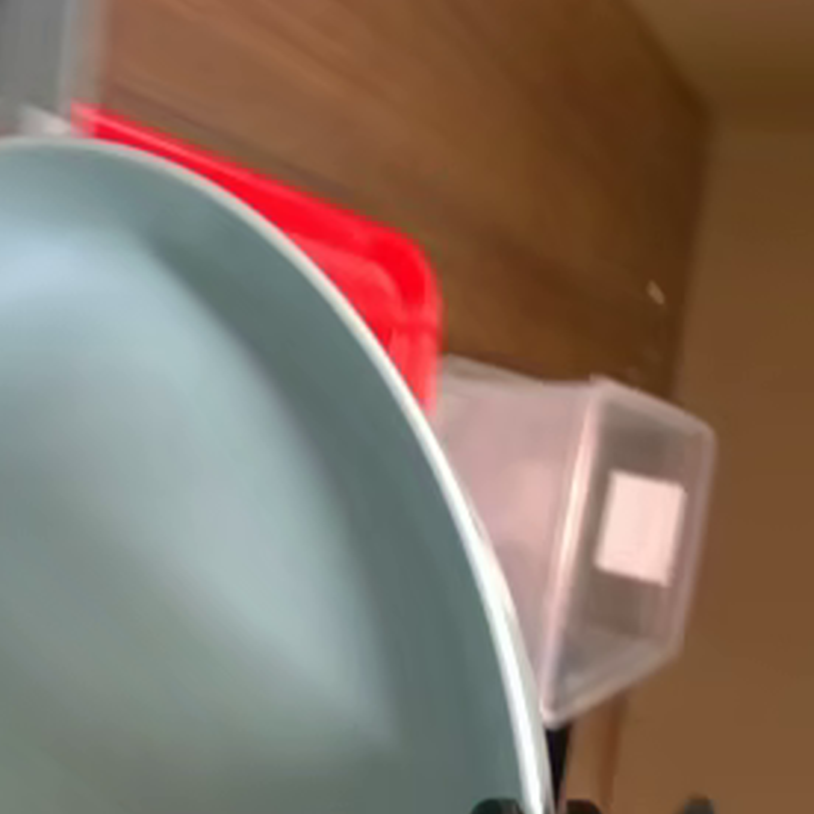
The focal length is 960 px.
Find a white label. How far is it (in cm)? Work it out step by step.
Location: (638, 547)
Opposite edges: (631, 576), (650, 478)
Size in the image = √((650 - 631)² + (576 - 478)²) = 100 px
Physical size ≈ 7.9 cm
Distance = focal length · physical size / size in the image = 960 · 7.9 / 100 = 75.8 cm
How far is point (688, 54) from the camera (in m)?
0.780
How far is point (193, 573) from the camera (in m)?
0.109
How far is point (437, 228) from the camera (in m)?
0.498
